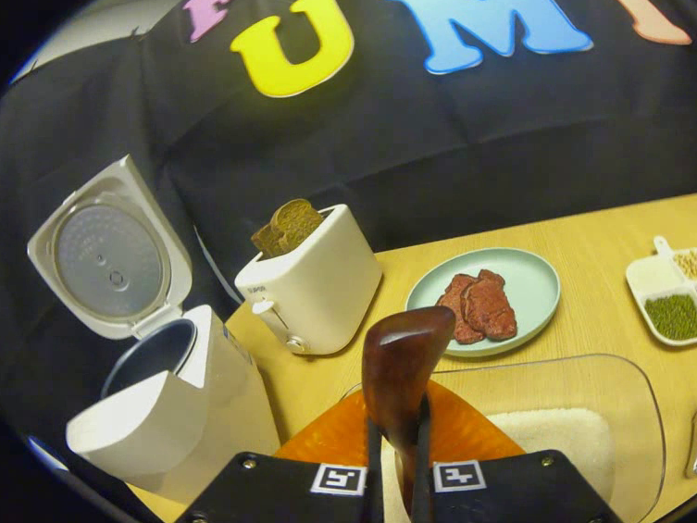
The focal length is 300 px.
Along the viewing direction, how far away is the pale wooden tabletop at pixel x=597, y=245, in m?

0.341 meters

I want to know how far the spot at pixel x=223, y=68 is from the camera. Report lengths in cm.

60.2 centimeters

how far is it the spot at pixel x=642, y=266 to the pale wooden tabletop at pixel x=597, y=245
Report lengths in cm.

10.5 centimeters

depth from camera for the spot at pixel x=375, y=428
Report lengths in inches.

3.7 inches

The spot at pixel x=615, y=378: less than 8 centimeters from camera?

no

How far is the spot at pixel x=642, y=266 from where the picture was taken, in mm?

243 millimeters

